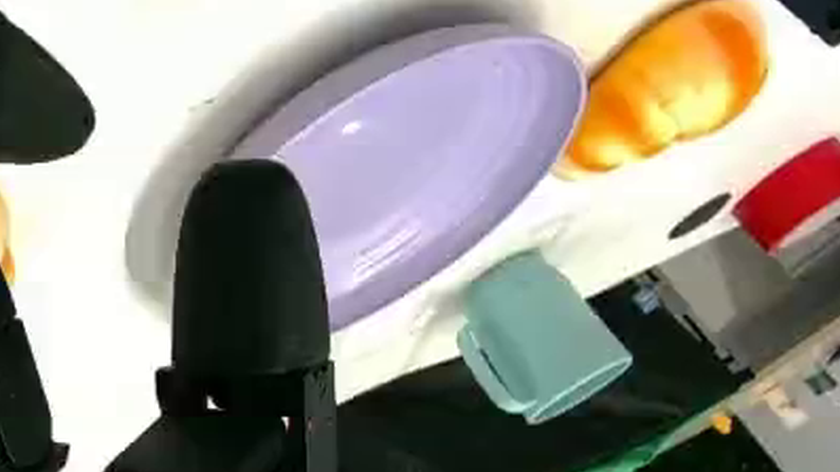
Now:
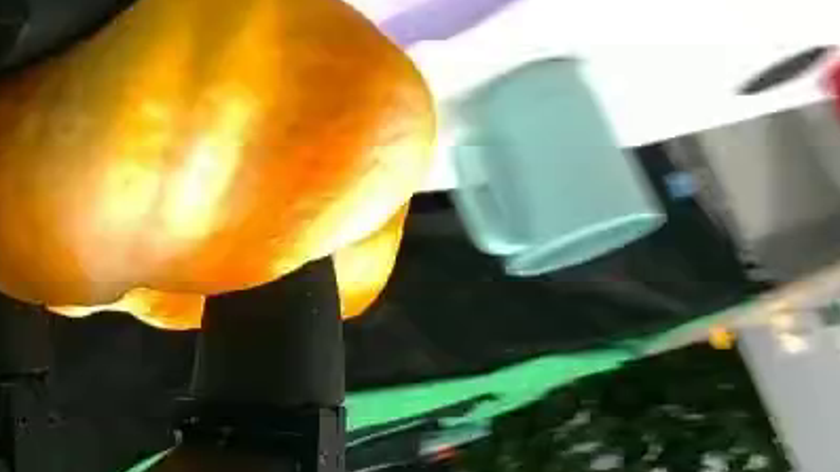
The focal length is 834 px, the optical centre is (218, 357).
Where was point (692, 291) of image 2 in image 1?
[684, 392]
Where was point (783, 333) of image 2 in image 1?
[780, 408]
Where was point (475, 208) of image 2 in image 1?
[485, 378]
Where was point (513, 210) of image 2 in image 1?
[517, 378]
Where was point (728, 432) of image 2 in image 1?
out of view
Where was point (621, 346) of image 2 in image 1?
[632, 454]
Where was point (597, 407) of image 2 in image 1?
out of view
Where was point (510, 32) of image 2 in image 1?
[484, 246]
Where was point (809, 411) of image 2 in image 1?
out of view
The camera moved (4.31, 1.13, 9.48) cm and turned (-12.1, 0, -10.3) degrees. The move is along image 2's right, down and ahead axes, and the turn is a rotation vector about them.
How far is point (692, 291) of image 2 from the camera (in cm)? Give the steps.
Same point in image 1: (684, 392)
Lens distortion: small
With the camera's turn undone = (684, 392) rotated by (12.1, 0, 10.3) degrees = (687, 299)
Disparity in y = 299 - 291 = 8 px, too small to triangulate
Depth by eye ≈ 98.7 cm
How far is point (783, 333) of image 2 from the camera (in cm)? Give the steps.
Same point in image 1: (780, 408)
Lens distortion: too large to triangulate
Depth by eye ≈ 210.9 cm
